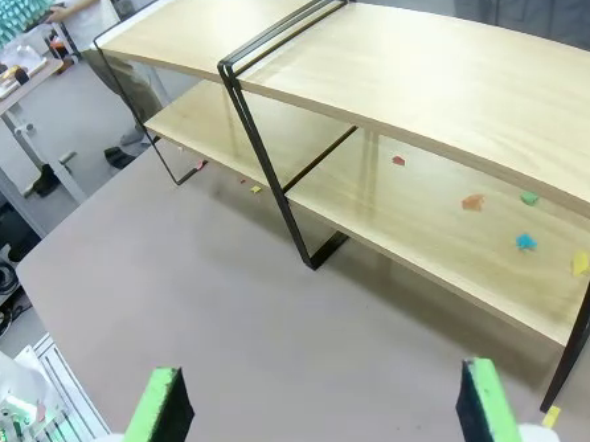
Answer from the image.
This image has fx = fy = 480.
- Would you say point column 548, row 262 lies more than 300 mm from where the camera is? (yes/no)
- yes
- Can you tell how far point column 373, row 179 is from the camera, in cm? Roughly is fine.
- around 60 cm
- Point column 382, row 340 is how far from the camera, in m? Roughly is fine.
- around 0.62 m
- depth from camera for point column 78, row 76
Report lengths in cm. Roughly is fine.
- around 437 cm
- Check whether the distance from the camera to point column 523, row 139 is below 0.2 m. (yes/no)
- no
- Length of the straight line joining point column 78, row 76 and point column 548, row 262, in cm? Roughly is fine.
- around 487 cm
